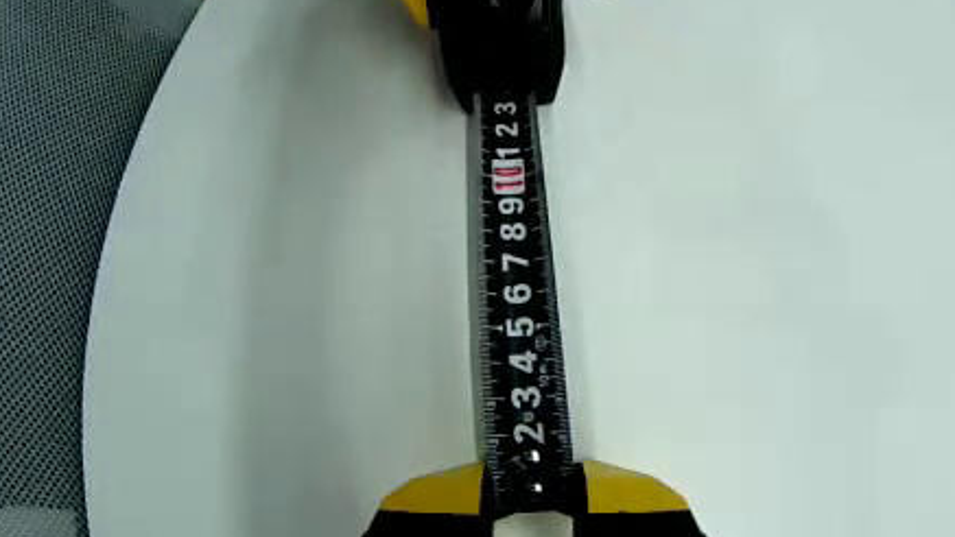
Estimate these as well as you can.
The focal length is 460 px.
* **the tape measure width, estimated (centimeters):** 2.2
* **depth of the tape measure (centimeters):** 11.4
